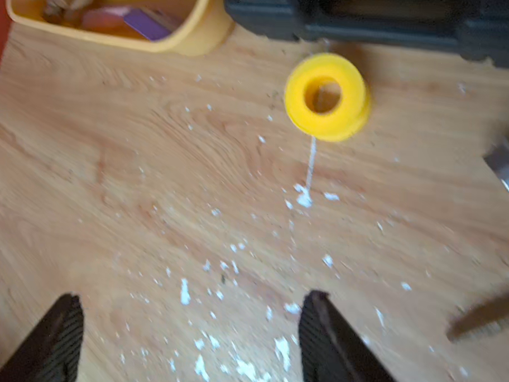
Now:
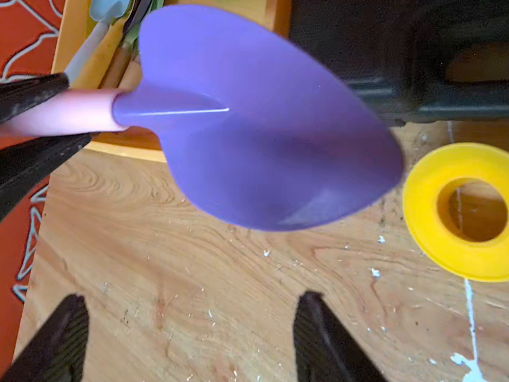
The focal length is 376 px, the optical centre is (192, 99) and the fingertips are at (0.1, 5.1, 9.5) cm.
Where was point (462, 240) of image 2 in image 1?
[313, 112]
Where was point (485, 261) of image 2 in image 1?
[324, 126]
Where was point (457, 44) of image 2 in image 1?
out of view
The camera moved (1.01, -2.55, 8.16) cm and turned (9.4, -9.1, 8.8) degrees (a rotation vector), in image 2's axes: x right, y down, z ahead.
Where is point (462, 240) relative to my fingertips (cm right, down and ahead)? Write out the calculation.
In image 1: (313, 112)
Lens distortion: small, but non-square pixels can throw off triangulation
Depth by eye ≈ 17.5 cm
Right of the camera ≈ 12.6 cm
Down from the camera ≈ 6.1 cm
From the fingertips = (right, down, depth) − fingertips = (12.6, 6.1, 17.5) − (0.1, 5.1, 9.5) = (12.5, 1.0, 8.0) cm
Would closing now pinch that exact spot? no
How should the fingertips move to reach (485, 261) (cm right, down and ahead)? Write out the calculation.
In image 1: (324, 126)
Lens distortion: small
Corrected for the turn = (324, 126) rotated by (-9.4, 9.1, -8.8) degrees = (407, 166)
Shift in y = 166 − 261 = -95 px
Pixels from centre = 166 − 99 = 67 px
Depth = (focal length × move down − pixels from centre × move ahead) ÷ shift = (376 × (-2.55) − 67 × 8.16) ÷ (-95) = (-958.8 − 546.72) ÷ (-95) = -1505.52 ÷ (-95) = 15.8 cm
Right of the camera ≈ 12.4 cm
Down from the camera ≈ 6.4 cm
From the fingertips = (right, down, depth) − fingertips = (12.4, 6.4, 15.8) − (0.1, 5.1, 9.5) = (12.3, 1.3, 6.3) cm
Would closing now pinch that exact spot? no
